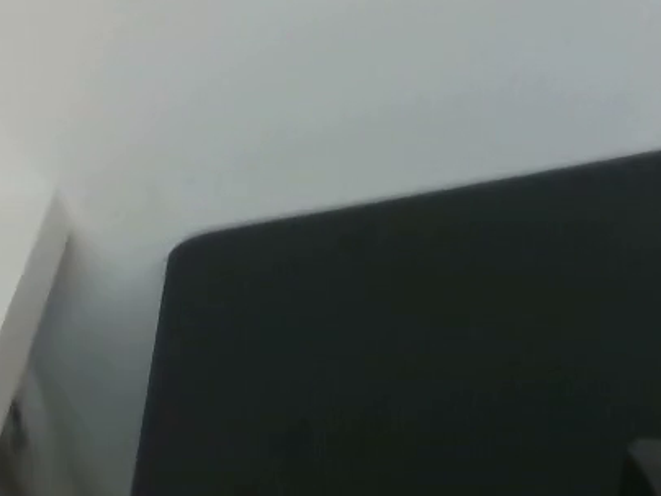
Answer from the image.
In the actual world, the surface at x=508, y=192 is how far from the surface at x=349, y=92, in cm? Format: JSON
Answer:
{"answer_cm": 13.5}
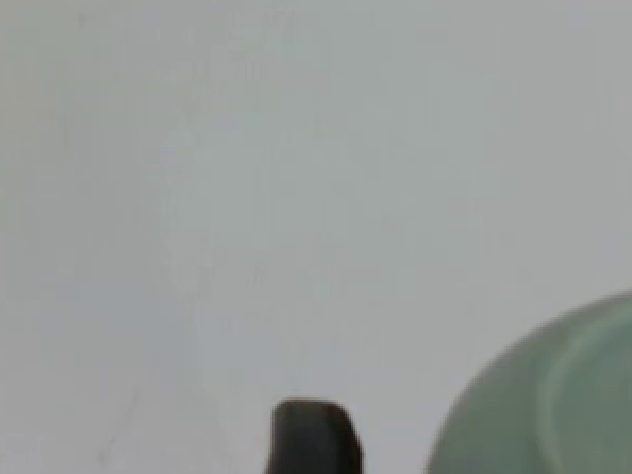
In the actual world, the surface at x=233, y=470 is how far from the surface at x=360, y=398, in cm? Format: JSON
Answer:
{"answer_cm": 9.2}
